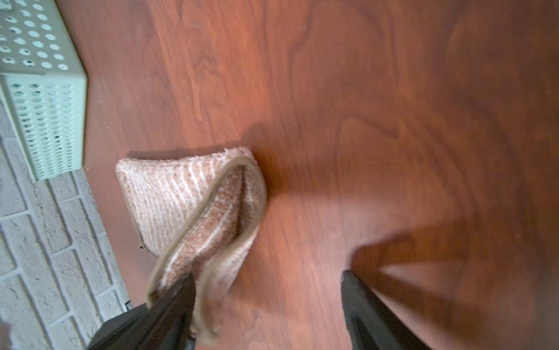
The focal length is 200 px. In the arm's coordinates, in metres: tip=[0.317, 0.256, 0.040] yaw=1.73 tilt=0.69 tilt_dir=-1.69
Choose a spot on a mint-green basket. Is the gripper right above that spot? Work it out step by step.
Mint-green basket: pixel (43, 79)
Where the gripper would land: (302, 252)
Gap right in the image ≈ -0.353 m
Gap up in the image ≈ 0.111 m
Image right, in the arm's axes = (cos(yaw), sin(yaw)) = (cos(1.73), sin(1.73)) = (-0.159, 0.987)
Image up, in the arm's axes = (-sin(yaw), cos(yaw)) = (-0.987, -0.159)
Move = gap right × image right + gap up × image up = -0.353 × (-0.159, 0.987) + 0.111 × (-0.987, -0.159) = (-0.053, -0.366) m
New position = tip + move = (0.317, 0.256) + (-0.053, -0.366) = (0.264, -0.110) m
Length of the move = √((-0.053)² + (-0.366)²) = 0.370 m
Lined up (within 0.02 m)? 0.370 ≥ 0.02, so no
